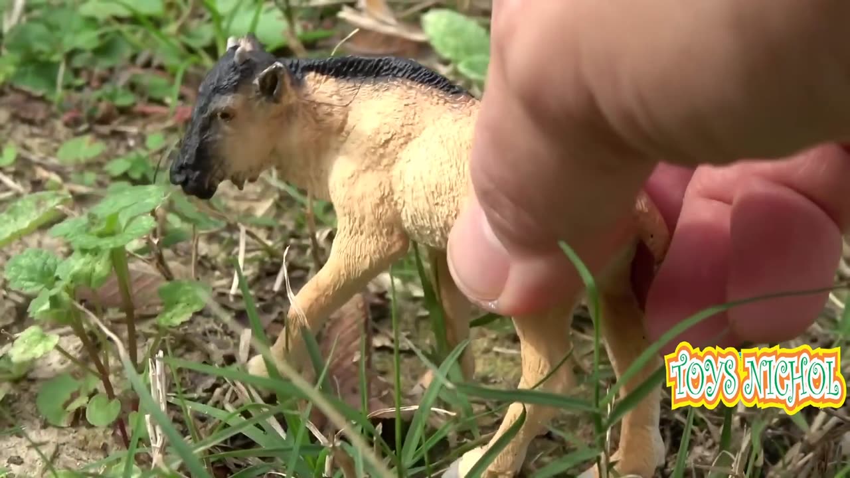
Input: how big is the animal figurine head lengthwise
I need it in cm. Just the number.
Output: 2.5
Input: Width across the animal figurine head, please. I need it in cm. Just the number.
Output: 1.3
Input: How much distance separates the camera from the animal figurine head (cm)? Just the number.
Output: 19.3
